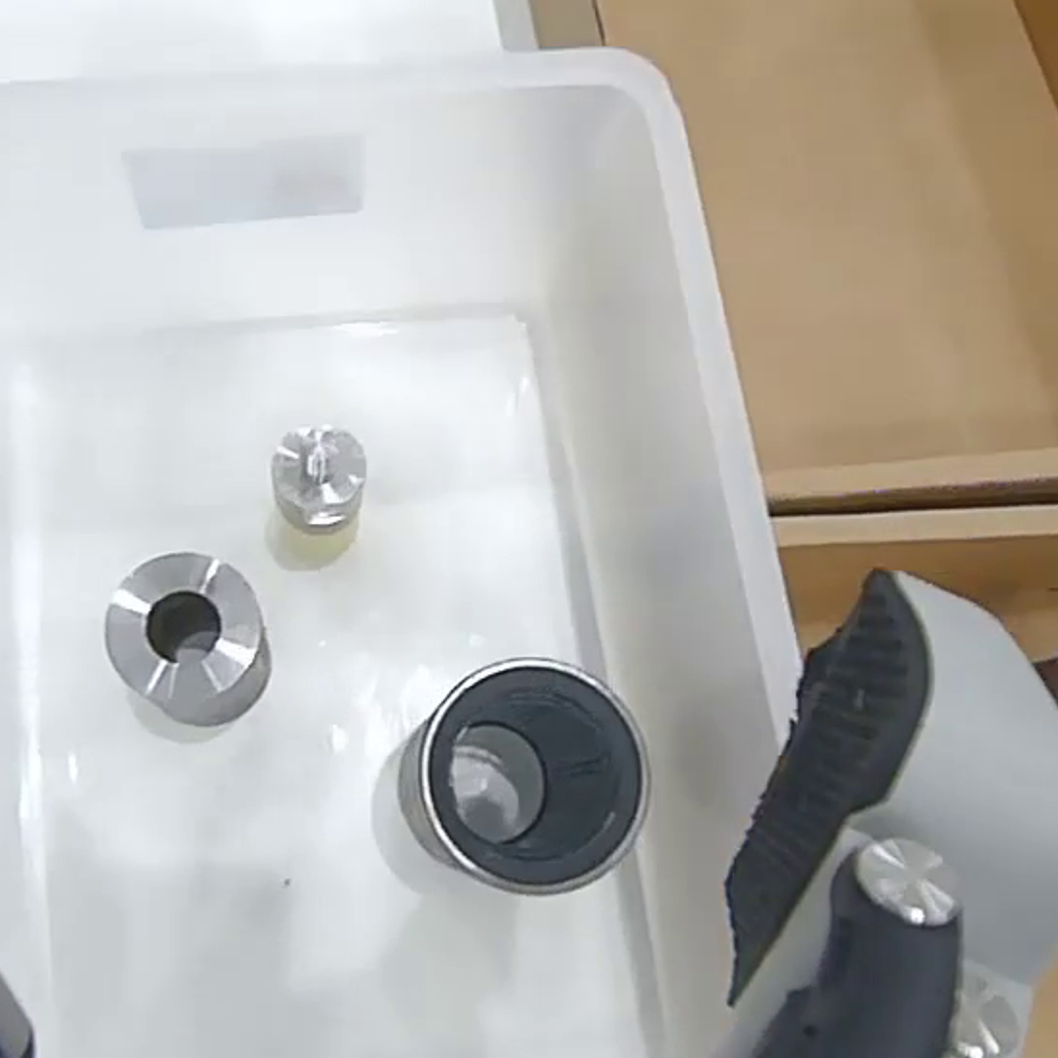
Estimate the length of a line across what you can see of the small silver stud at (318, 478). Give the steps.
True size ≈ 3.0 cm
Opposite edges: (318, 426), (318, 534)
Size in pixels = 534 - 426 = 108 px
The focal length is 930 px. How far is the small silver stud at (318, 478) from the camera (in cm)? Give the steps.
Depth = focal length · true size / size in pixels = 930 · 3.0 / 108 = 25.8 cm
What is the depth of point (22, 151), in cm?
21.7
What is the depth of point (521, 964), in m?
0.260
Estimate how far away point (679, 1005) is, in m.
0.253
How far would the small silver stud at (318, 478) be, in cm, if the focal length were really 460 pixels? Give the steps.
Depth = focal length · true size / size in pixels = 460 · 3.0 / 108 = 12.8 cm
